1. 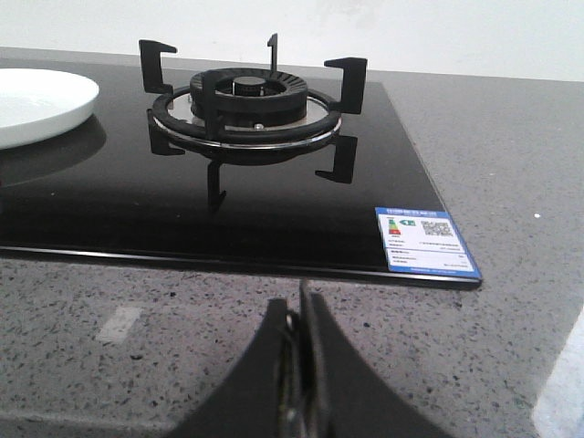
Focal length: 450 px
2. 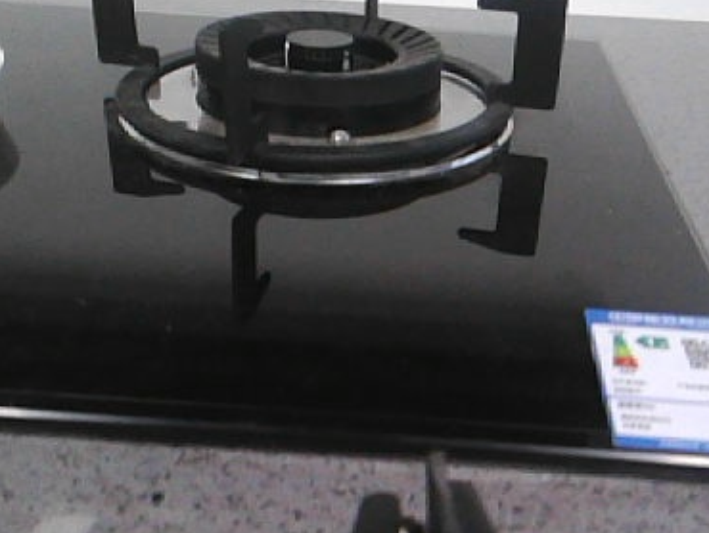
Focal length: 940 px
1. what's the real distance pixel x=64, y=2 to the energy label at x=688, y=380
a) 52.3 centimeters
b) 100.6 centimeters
a)
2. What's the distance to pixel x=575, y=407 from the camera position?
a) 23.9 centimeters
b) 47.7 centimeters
a)
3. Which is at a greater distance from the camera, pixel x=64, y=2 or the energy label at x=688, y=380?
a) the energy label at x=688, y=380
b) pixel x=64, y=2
b)
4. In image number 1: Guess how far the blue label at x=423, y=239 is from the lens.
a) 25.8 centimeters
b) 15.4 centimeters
a)
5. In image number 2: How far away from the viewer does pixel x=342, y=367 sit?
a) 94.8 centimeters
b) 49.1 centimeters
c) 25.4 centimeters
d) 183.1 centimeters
c)
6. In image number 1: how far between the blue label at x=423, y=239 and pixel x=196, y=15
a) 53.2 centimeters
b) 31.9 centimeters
a)
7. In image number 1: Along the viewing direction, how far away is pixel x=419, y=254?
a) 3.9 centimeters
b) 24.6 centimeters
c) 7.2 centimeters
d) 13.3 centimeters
b)
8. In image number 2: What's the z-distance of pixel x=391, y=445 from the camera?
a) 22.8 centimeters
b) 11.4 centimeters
a)
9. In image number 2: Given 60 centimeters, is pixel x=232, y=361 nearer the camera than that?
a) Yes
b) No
a)
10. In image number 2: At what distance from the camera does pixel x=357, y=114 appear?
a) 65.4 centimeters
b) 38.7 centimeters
b)
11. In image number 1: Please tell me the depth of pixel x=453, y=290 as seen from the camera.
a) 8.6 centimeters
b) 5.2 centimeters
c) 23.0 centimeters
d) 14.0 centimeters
c)
